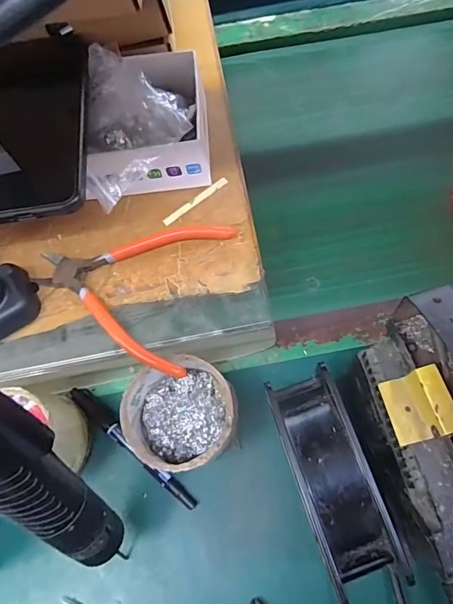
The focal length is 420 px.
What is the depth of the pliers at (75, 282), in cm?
32.8
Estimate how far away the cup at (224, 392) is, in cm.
32.0
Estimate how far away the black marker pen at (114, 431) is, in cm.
34.0
